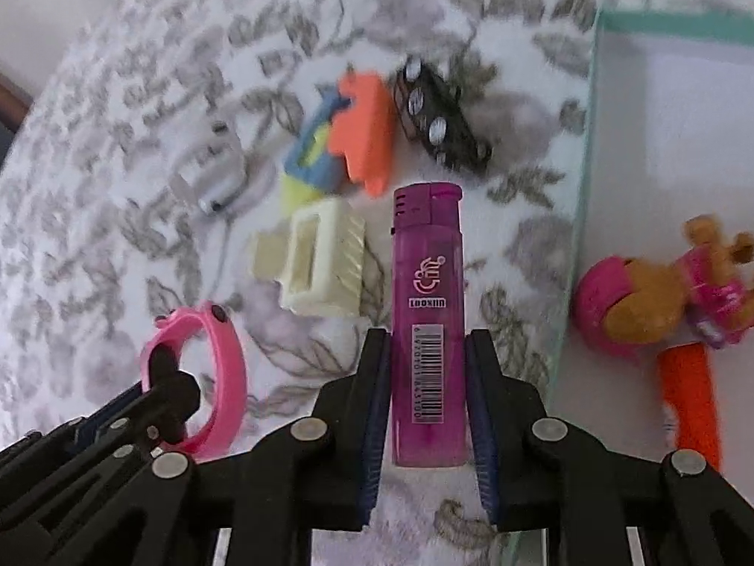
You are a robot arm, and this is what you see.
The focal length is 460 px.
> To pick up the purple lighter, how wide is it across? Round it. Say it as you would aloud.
Two centimetres.
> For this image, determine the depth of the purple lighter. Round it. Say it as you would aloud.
Thirteen centimetres.
